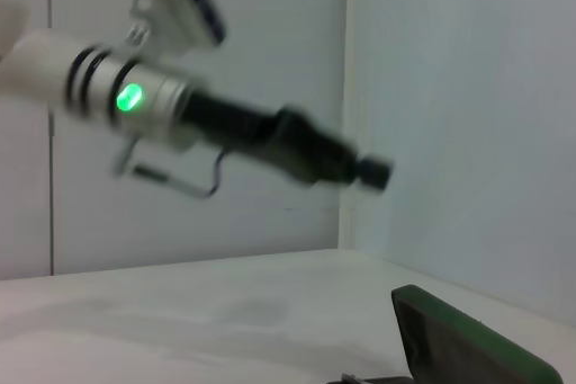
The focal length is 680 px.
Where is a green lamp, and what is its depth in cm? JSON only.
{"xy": [129, 97], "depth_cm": 44.0}
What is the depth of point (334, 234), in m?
0.96
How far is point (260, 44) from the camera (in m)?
0.87
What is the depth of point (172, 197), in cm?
84.2
